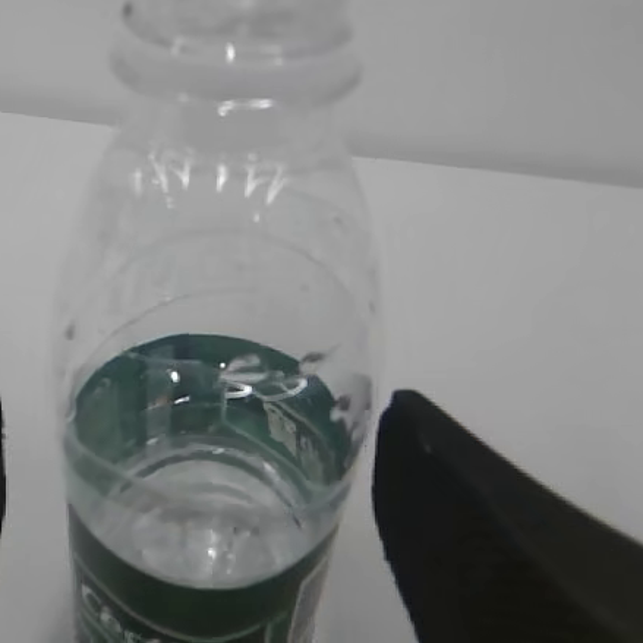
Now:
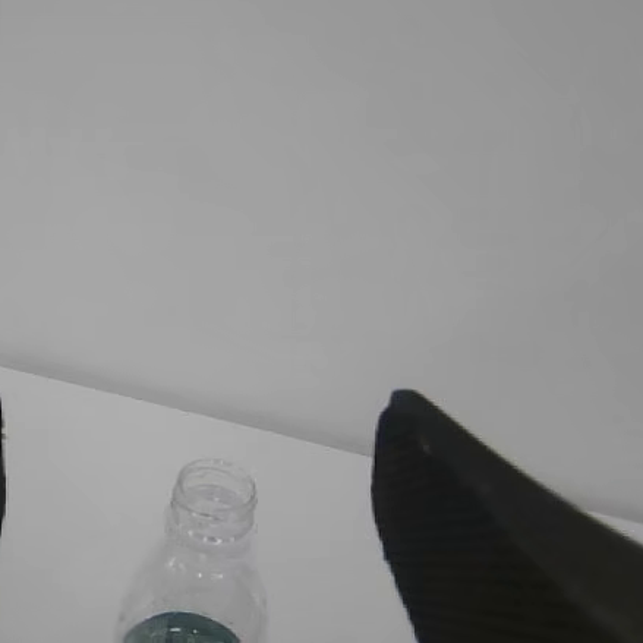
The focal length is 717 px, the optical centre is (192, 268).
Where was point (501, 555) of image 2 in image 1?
on the gripper
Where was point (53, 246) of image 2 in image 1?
out of view
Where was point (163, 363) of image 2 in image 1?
[158, 70]
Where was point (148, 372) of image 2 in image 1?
[140, 87]
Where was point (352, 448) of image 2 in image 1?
[426, 161]
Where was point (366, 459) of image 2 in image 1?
[450, 168]
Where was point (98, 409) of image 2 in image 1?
[76, 137]
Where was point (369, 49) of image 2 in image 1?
out of view
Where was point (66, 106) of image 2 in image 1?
out of view
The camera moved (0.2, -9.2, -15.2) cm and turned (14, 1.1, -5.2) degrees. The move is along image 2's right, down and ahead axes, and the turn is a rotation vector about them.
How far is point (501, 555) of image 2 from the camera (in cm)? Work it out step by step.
Same point in image 1: it moves with the camera, so can't triangulate
Depth ≈ 7.9 cm
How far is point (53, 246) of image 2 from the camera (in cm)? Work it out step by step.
Same point in image 1: out of view, so can't triangulate
Depth ≈ 57.4 cm
